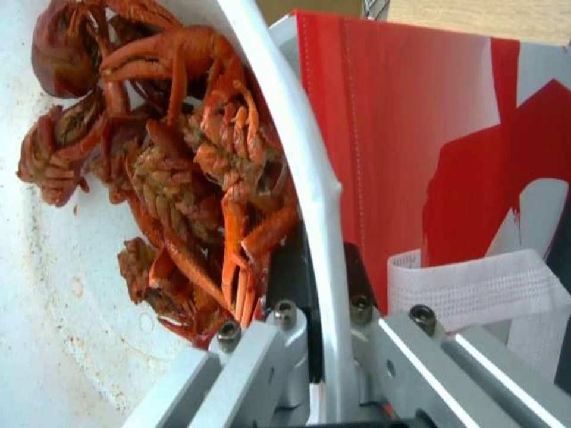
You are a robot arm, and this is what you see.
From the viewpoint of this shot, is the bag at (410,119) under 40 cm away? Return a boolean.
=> true
